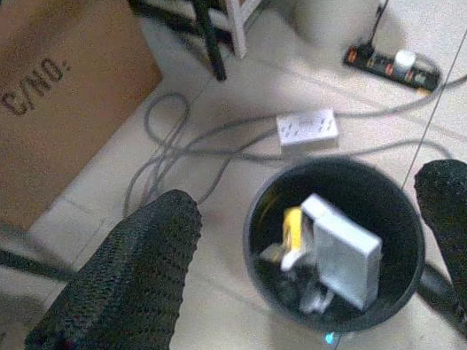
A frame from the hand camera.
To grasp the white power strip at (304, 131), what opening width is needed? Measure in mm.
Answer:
88 mm
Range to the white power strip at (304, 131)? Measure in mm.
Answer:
794 mm
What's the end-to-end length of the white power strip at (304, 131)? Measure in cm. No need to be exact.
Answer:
13 cm
